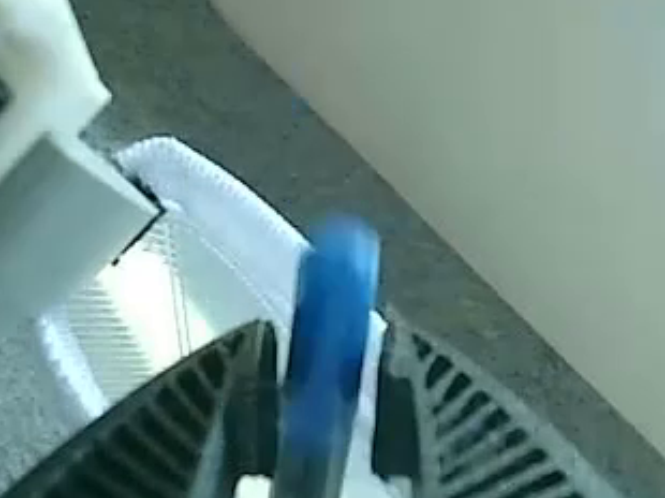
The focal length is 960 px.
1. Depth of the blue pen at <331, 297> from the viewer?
5.0 inches
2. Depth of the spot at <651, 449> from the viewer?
18.9 inches
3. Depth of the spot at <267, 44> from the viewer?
24.9 inches
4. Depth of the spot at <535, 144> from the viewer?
19.7 inches
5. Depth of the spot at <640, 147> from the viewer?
18.1 inches
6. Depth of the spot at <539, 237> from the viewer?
20.1 inches
